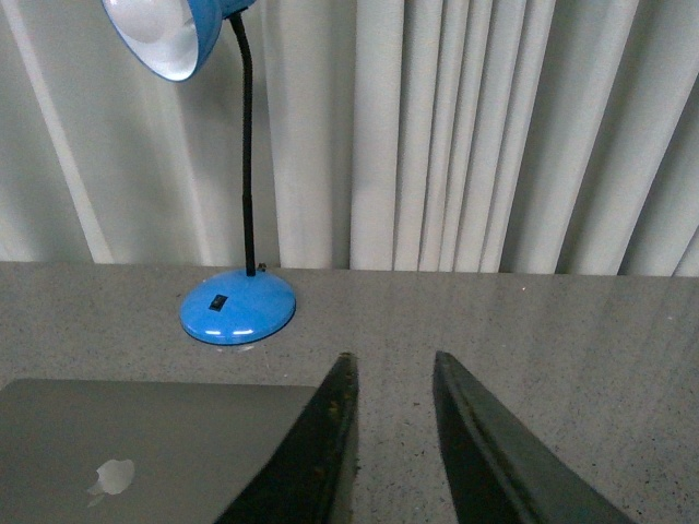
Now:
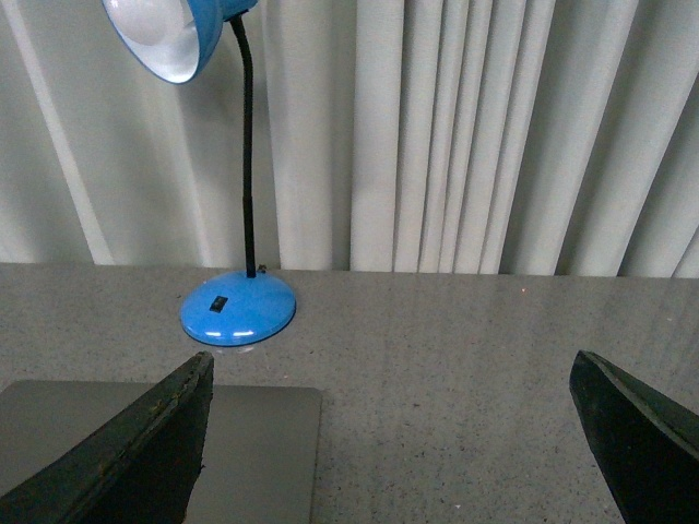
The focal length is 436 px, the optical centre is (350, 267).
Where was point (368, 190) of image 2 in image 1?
[368, 189]
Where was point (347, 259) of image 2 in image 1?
[347, 257]
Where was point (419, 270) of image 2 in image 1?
[420, 268]
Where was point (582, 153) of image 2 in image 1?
[583, 151]
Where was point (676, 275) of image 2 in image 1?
[677, 274]
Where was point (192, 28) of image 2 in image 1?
[191, 26]
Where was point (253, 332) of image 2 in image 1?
[253, 331]
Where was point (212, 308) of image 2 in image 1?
[212, 307]
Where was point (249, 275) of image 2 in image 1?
[249, 274]
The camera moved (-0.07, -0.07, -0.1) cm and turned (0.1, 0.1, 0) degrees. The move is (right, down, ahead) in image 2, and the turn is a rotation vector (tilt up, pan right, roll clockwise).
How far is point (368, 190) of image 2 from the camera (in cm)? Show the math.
Same point in image 1: (368, 189)
Lens distortion: small
Corrected for the turn = (368, 189) rotated by (-0.1, -0.1, 0) degrees = (367, 190)
Shift in x = 367 - 368 = -1 px, too small to triangulate
Depth ~ 55.9 cm
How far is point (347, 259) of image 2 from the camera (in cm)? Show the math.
Same point in image 1: (347, 257)
Lens distortion: small
Corrected for the turn = (347, 257) rotated by (-0.1, -0.1, 0) degrees = (346, 258)
Shift in x = 346 - 347 = -1 px, too small to triangulate
Depth ~ 65.4 cm
